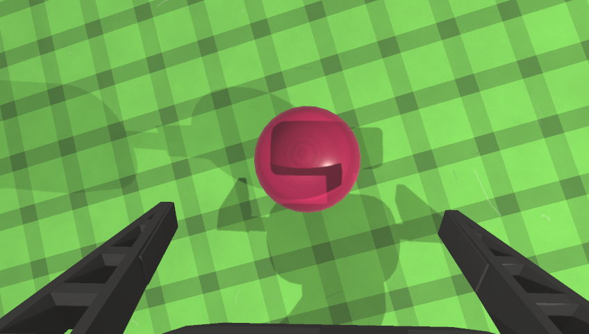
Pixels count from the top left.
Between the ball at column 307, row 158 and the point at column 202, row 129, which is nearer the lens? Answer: The closer one is the ball at column 307, row 158.
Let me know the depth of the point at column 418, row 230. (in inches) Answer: I'd say 8.5 inches.
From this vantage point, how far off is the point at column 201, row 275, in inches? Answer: The camera is 9.0 inches from the point at column 201, row 275.
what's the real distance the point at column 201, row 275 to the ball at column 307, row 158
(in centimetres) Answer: 13.5 centimetres
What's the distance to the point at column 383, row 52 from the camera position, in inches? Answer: Maybe 8.9 inches.
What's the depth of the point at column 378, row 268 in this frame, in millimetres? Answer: Approximately 217 millimetres.
